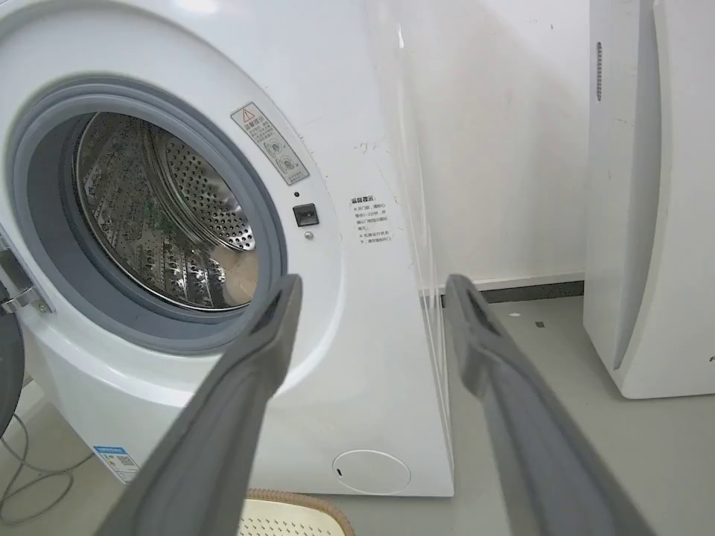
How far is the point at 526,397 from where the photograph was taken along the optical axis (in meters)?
0.07

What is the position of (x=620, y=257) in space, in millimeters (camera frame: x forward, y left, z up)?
(537, -398, 16)

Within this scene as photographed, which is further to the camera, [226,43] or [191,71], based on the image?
[191,71]

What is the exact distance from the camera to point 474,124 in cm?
75.8

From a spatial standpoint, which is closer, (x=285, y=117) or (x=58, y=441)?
(x=285, y=117)

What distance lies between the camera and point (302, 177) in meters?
0.35

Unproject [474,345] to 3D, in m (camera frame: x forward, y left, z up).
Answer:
(0.086, -0.028, -0.018)

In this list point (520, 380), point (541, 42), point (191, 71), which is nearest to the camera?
point (520, 380)

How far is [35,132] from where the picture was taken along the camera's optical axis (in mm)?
377

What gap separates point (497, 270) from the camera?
2.971 feet

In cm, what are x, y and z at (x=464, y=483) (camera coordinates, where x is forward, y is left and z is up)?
(57.3, -16.9, -34.2)

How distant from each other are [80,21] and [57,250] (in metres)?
0.29

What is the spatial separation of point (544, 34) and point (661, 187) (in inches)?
16.24

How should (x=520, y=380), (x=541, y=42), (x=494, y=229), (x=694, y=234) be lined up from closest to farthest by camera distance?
1. (x=520, y=380)
2. (x=694, y=234)
3. (x=541, y=42)
4. (x=494, y=229)

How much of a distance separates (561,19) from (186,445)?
87.2 centimetres

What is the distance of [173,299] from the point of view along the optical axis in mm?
589

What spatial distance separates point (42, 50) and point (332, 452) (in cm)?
56.7

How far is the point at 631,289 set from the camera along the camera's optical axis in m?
0.54

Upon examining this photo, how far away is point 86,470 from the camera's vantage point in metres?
0.78

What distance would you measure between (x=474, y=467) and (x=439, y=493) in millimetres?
91

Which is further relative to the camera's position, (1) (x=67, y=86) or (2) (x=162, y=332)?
(2) (x=162, y=332)

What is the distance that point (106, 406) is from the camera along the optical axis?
55.9 cm

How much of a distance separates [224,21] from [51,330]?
496 millimetres
